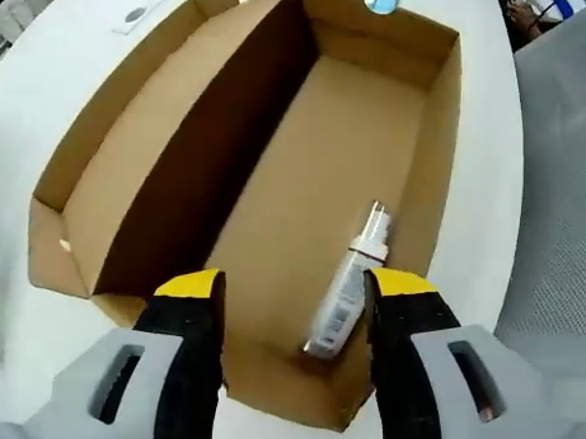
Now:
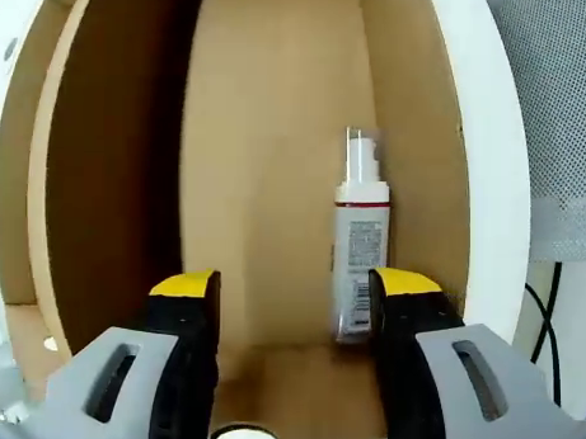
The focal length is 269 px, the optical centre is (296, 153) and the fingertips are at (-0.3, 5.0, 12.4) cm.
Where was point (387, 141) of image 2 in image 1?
[399, 221]
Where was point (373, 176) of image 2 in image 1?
[380, 240]
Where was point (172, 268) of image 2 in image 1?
[194, 264]
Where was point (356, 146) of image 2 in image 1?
[377, 216]
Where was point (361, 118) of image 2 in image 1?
[388, 199]
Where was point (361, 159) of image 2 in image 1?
[377, 225]
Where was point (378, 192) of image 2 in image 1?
[379, 251]
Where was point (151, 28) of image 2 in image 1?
[271, 75]
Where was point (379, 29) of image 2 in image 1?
[424, 143]
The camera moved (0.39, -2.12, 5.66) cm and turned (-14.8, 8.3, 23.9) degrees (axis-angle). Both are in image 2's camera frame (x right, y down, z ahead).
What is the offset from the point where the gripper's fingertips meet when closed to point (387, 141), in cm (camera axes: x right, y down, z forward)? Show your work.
Match in image 1: (399, 221)
Lens distortion: too large to triangulate
Depth by eye ≈ 14.6 cm
Right of the camera ≈ 5.1 cm
Down from the camera ≈ -0.7 cm
Offset = (right, down, depth) - fingertips = (5.1, -0.7, 14.6) - (-0.3, 5.0, 12.4) = (5.4, -5.7, 2.2) cm
Is that point where the fingertips would close? no
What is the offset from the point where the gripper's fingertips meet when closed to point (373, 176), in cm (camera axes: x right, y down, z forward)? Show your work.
Match in image 1: (380, 240)
Lens distortion: too large to triangulate
Depth by eye ≈ 13.4 cm
Right of the camera ≈ 4.0 cm
Down from the camera ≈ 1.2 cm
Offset = (right, down, depth) - fingertips = (4.0, 1.2, 13.4) - (-0.3, 5.0, 12.4) = (4.3, -3.8, 1.0) cm
Is that point where the fingertips would close? no
